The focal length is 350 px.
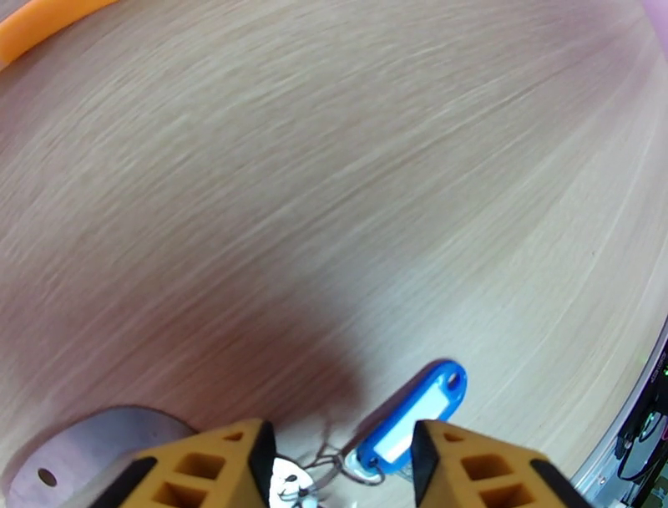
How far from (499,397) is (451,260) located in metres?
0.068

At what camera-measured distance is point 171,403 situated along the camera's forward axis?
0.080 m

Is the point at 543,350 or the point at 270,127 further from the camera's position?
the point at 543,350

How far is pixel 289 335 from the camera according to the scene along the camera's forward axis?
89 millimetres

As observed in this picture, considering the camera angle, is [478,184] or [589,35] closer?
[478,184]

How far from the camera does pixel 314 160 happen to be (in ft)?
0.278

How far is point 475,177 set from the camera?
0.103 meters

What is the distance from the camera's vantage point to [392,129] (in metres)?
0.091

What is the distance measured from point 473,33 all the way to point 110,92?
116 mm

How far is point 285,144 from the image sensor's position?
82 millimetres

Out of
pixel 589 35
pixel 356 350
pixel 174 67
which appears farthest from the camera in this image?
pixel 589 35

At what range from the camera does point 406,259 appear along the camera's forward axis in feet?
0.322

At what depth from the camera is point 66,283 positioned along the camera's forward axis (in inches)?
2.61

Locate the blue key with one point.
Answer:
(414,414)

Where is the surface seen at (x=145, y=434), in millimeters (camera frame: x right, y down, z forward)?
(-56, 49, 77)

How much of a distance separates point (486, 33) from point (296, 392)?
137 mm

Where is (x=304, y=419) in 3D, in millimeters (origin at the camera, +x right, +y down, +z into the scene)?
(-11, 46, 95)

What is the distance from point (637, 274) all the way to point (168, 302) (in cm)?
26.0
